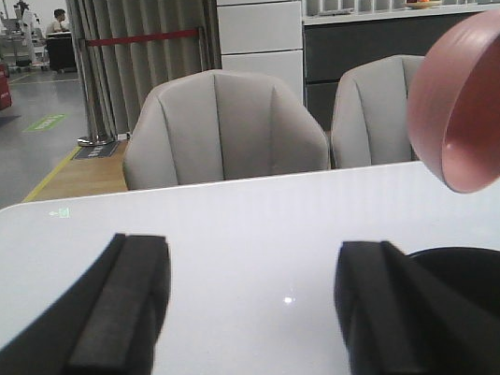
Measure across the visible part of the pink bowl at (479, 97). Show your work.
Physical span ~ 12.8 cm
Opposite edges: (479, 14), (479, 189)
Span in pixels = 189 - 14 = 175 px
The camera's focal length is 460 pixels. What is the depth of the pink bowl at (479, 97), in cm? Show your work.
Distance = focal length * physical span / span in pixels = 460 * 12.8 / 175 = 33.6 cm
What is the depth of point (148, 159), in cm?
105.8
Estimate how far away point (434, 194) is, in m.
0.775
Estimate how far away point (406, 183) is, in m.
0.830
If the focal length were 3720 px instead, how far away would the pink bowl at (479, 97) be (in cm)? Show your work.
Distance = focal length * physical span / span in pixels = 3720 * 12.8 / 175 = 272.1 cm
